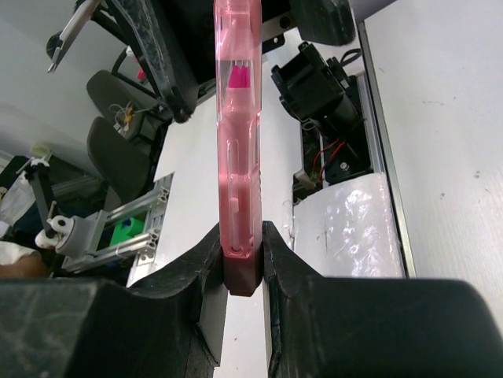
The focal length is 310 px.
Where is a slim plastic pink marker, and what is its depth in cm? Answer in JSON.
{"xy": [238, 17], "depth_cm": 8.5}
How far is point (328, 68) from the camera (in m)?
0.385
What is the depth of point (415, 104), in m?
0.432
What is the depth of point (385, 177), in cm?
40.6
